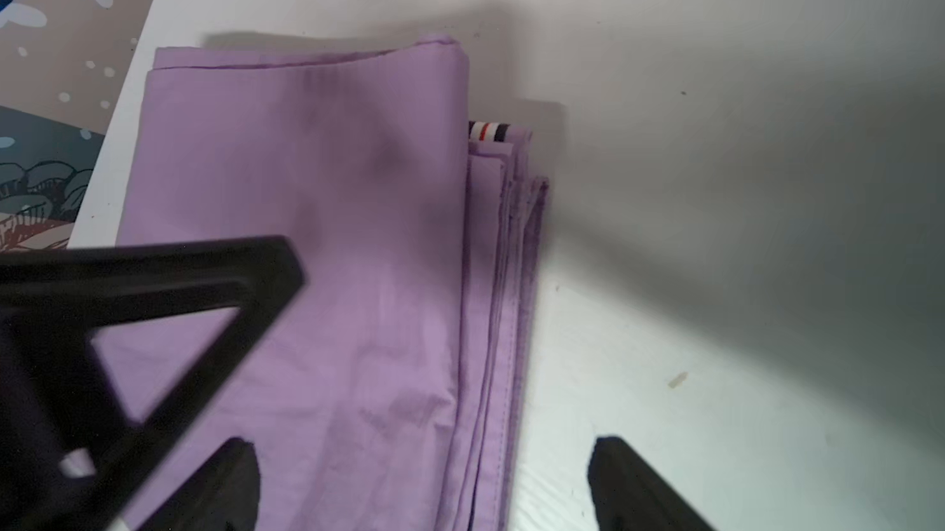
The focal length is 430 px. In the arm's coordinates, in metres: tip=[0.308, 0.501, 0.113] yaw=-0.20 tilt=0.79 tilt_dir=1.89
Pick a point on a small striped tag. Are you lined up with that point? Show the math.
Small striped tag: at (487, 131)
Going straight down, the gripper lands at: (514, 396)
Error right in the image: about -0.005 m
Error up in the image: about 0.101 m
Image right, in the arm's axes = (cos(yaw), sin(yaw)) = (cos(-0.20), sin(-0.20)) = (0.980, -0.199)
Image up, in the arm's axes = (-sin(yaw), cos(yaw)) = (0.199, 0.980)
Move = error right * image right + error up * image up = -0.005 * (0.980, -0.199) + 0.101 * (0.199, 0.980) = (0.015, 0.100) m
New position = tip + move = (0.308, 0.501) + (0.015, 0.100) = (0.323, 0.601) m
Length of the move = sqrt(0.015^2 + 0.100^2) = 0.101 m
Lined up (within 0.02 m)? 0.101 >= 0.02, so no
